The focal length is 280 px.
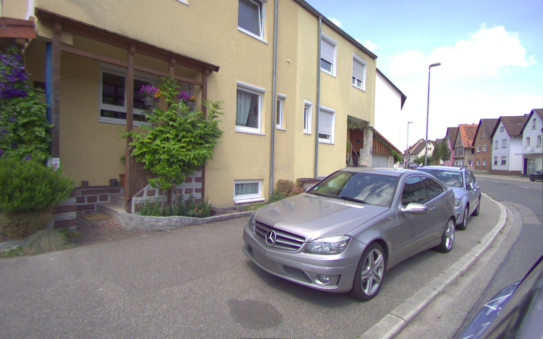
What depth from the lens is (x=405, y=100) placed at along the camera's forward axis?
24.9 m

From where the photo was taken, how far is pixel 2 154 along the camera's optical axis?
13.9 feet

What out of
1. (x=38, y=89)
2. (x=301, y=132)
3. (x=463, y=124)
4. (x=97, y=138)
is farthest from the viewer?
(x=463, y=124)

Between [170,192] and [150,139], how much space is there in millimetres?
1269

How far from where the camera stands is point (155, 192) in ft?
19.5

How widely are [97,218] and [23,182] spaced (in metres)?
2.05

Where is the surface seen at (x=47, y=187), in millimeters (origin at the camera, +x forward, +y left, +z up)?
(3970, 3122, -292)

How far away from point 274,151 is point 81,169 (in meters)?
5.20

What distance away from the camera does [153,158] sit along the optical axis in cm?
580

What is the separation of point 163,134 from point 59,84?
188 cm

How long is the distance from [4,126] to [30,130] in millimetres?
315

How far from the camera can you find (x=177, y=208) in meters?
5.79

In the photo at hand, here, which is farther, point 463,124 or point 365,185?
point 463,124

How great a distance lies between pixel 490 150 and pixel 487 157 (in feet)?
6.73

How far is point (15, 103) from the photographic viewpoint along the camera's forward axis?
436 cm

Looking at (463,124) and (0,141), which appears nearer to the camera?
(0,141)

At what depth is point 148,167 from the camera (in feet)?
19.1

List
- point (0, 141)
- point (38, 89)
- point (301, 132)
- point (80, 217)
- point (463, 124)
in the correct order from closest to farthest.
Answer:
1. point (0, 141)
2. point (38, 89)
3. point (80, 217)
4. point (301, 132)
5. point (463, 124)

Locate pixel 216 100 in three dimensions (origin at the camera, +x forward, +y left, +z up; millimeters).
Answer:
(7281, 1343, 1649)

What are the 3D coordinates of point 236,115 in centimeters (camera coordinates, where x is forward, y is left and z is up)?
(827, 92, 144)

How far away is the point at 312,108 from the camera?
10518 millimetres

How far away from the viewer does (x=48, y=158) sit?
4.66 metres

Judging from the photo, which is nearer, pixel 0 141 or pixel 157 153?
pixel 0 141
